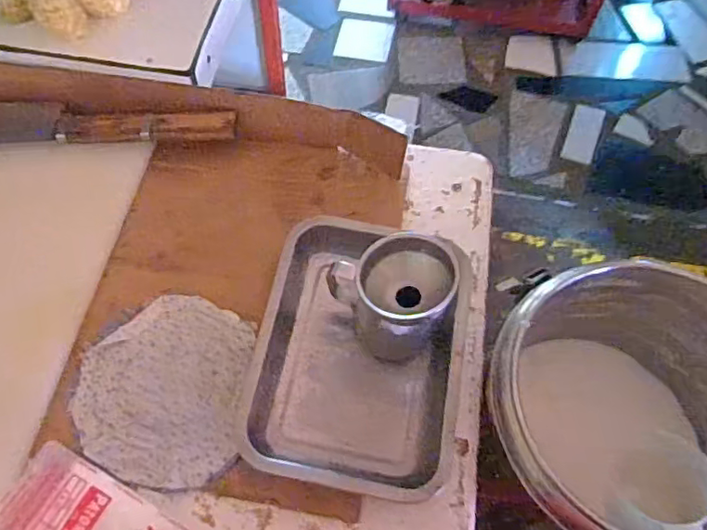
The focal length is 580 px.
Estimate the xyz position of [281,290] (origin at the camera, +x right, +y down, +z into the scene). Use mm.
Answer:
(-70, 24, 553)

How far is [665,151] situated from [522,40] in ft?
1.86

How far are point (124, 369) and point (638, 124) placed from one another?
1779 millimetres

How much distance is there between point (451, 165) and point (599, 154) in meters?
1.14

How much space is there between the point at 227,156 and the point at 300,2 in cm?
153.9

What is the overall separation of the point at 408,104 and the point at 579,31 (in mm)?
571

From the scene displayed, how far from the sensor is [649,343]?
2.259 ft

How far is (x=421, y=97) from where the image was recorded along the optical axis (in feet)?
5.83

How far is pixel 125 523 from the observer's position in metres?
0.48

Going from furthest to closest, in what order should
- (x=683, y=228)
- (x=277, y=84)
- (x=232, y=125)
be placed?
(x=683, y=228)
(x=277, y=84)
(x=232, y=125)

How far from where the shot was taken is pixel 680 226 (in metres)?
1.57

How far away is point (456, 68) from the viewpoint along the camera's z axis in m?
1.80

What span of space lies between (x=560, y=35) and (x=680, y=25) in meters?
0.46

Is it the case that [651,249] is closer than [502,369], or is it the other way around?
[502,369]

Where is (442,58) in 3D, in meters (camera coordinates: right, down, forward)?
(0.270, -0.635, 1.800)

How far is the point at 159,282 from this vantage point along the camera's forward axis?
59.8 cm

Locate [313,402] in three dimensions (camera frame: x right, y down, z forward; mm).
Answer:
(-39, 131, 545)

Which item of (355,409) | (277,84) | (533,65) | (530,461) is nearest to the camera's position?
(530,461)

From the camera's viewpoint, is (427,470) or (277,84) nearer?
(427,470)

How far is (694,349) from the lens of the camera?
0.63 m

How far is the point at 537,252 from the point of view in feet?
4.95

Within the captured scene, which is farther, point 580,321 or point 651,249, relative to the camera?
point 651,249

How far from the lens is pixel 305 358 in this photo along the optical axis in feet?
1.86
